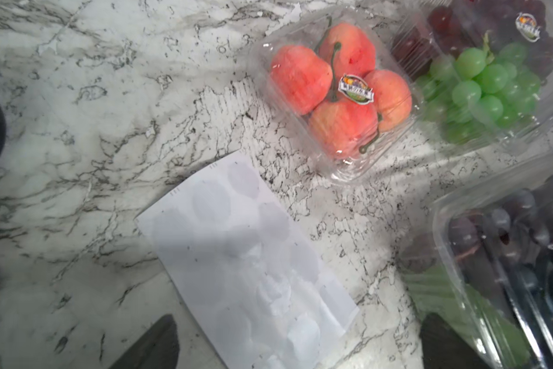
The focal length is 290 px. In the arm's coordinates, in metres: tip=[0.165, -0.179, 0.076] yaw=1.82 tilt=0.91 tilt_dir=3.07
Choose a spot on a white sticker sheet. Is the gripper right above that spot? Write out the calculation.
White sticker sheet: at (246, 271)
Where the gripper would land: (246, 311)
Gap right in the picture ≈ -0.001 m
Gap up in the picture ≈ 0.019 m
Picture right, in the arm's axes = (cos(yaw), sin(yaw)) = (cos(1.82), sin(1.82)) = (-0.247, 0.969)
Picture up, in the arm's axes = (-sin(yaw), cos(yaw)) = (-0.969, -0.247)
Move = gap right × picture right + gap up × picture up = -0.001 × (-0.247, 0.969) + 0.019 × (-0.969, -0.247) = (-0.018, -0.006) m
Goal = tip + move = (0.165, -0.179) + (-0.018, -0.006) = (0.147, -0.185) m
Length of the move = √((-0.018)² + (-0.006)²) = 0.019 m
Lined up (within 0.02 m)? 0.019 < 0.02, so yes
